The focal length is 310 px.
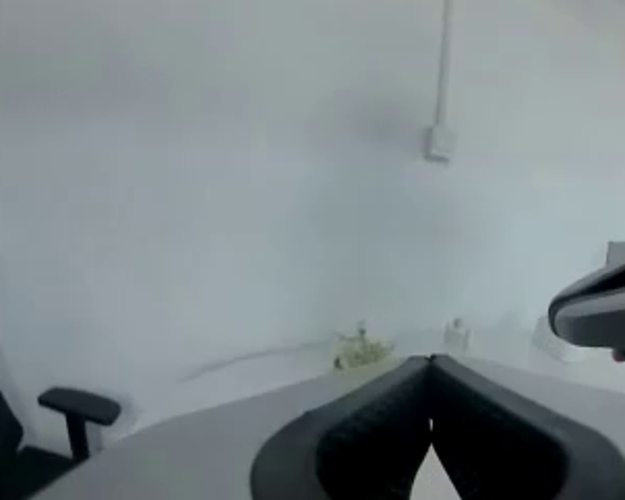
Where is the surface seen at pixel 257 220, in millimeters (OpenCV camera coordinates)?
(-136, -72, 805)

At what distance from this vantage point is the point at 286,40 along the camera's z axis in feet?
2.433

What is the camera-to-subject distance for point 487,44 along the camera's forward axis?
79.6cm

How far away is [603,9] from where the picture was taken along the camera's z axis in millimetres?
816

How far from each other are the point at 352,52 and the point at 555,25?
3.069 feet

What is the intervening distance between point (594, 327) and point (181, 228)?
817mm

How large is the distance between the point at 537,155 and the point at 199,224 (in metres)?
1.103

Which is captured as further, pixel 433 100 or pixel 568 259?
pixel 568 259

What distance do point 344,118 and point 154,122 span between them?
47.4 cm

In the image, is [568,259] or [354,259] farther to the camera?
[568,259]

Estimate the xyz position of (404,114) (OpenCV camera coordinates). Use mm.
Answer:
(243, -387, 807)

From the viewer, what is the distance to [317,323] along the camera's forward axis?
0.861 metres

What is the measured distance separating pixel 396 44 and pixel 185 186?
2.252 feet

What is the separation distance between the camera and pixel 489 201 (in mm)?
885

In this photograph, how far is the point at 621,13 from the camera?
0.832 meters

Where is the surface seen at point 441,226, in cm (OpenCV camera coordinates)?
(37.9, -6.8, 87.3)

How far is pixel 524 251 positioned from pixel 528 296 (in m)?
0.186

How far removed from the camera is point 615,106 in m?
0.911

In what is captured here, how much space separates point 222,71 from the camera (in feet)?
2.424

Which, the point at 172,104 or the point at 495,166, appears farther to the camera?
the point at 495,166

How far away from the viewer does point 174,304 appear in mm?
807
